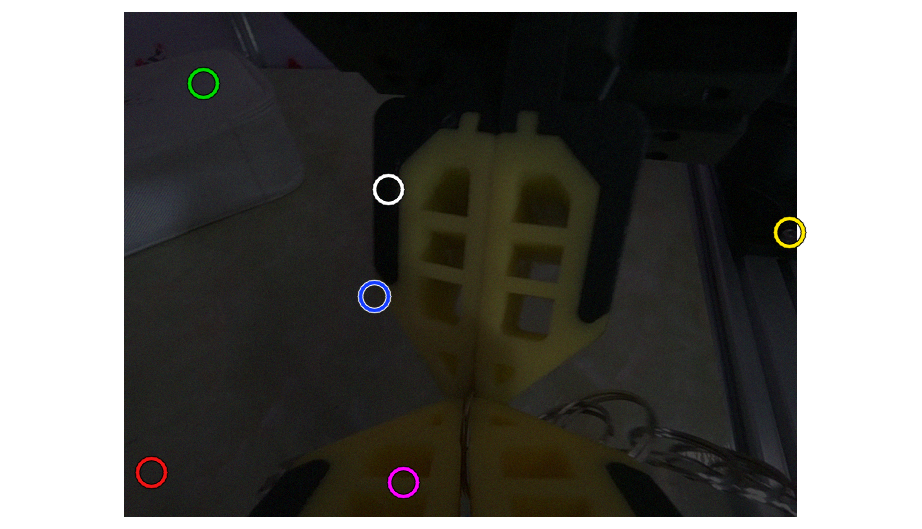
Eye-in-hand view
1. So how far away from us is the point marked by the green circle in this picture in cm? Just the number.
41.3
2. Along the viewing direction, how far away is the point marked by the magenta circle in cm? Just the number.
6.0
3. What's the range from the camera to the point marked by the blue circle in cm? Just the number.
31.2
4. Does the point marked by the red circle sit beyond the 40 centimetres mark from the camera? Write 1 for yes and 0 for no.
0
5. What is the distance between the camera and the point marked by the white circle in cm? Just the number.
8.6
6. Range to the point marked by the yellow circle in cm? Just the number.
31.0
